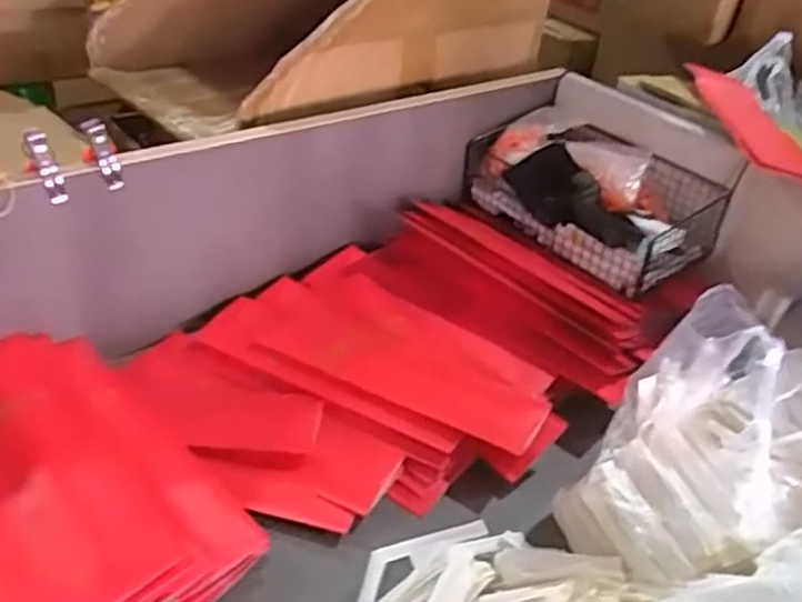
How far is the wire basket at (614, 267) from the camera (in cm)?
89.4
